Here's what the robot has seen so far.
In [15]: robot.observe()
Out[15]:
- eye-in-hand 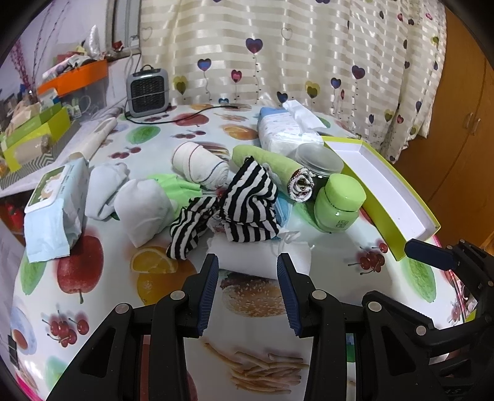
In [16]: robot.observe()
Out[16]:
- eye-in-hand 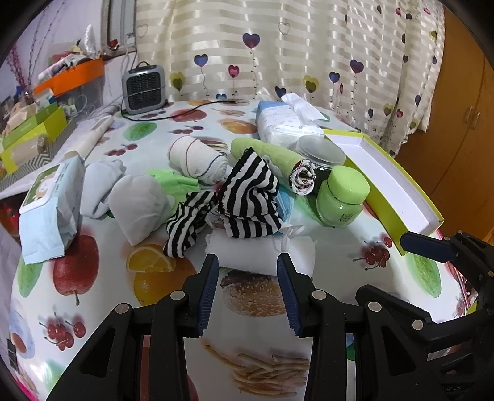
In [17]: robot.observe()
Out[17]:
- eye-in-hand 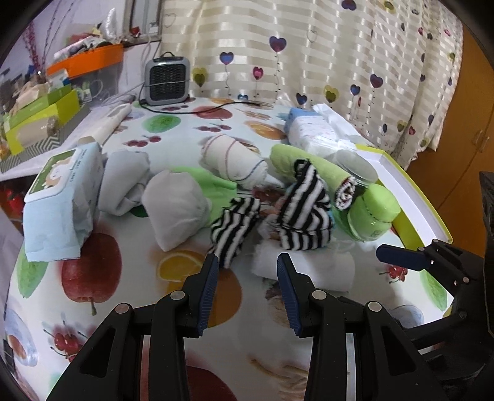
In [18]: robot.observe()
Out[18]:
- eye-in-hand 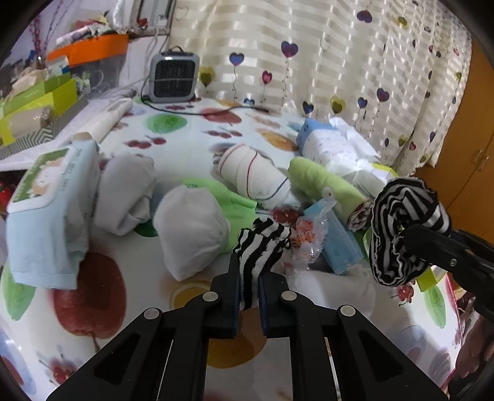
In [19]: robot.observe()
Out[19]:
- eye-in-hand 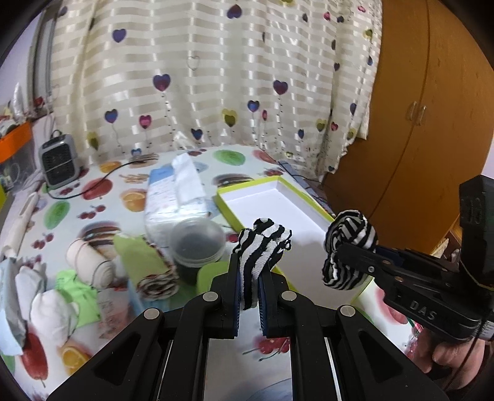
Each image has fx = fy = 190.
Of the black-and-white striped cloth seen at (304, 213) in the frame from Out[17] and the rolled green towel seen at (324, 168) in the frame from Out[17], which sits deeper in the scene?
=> the rolled green towel
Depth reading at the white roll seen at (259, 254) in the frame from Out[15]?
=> 17.0 cm
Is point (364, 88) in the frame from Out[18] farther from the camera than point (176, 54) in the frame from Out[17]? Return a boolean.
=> true
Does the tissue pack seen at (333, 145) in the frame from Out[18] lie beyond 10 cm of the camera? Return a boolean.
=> true
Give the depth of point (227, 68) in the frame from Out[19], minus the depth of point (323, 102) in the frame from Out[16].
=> -13.2 cm
